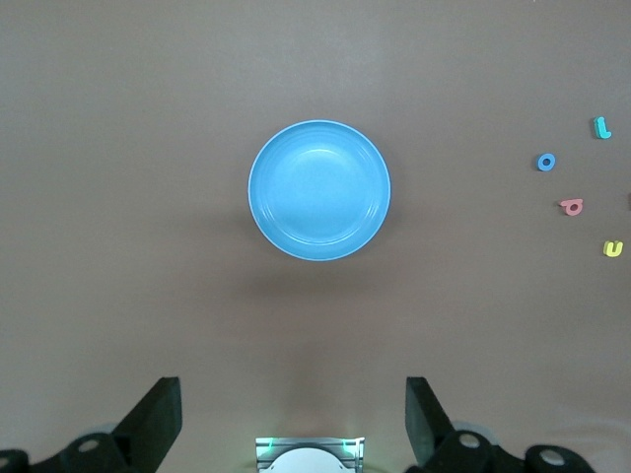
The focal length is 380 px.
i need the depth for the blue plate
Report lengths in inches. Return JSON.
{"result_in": 21.5}

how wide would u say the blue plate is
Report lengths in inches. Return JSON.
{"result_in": 7.7}

